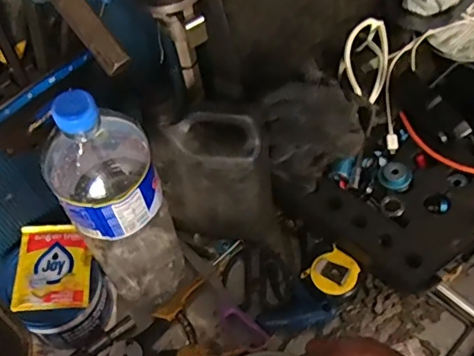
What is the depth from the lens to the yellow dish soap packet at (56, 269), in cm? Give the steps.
Edges: (51, 225), (51, 310)
Actual size parallel to the image plane: about 9.0 cm
Apparent size = 310 - 225 = 85 px
Focal length: about 510 px
Distance from the camera = focal length * actual size / apparent size = 510 * 9.0 / 85 = 54.0 cm
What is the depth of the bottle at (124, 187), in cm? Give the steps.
Edges: (56, 97), (178, 290)
Actual size parallel to the image plane: about 22.3 cm
Apparent size = sqrt((178 - 56)^2 + (290 - 97)^2) = 228 px
Distance from the camera = focal length * actual size / apparent size = 510 * 22.3 / 228 = 49.9 cm
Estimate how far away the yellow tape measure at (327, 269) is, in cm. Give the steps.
Edges: (315, 258), (353, 290)
Actual size parallel to the image plane: about 5.9 cm
Apparent size = sqrt((353 - 315)^2 + (290 - 258)^2) = 50 px
Distance from the camera = focal length * actual size / apparent size = 510 * 5.9 / 50 = 60.2 cm
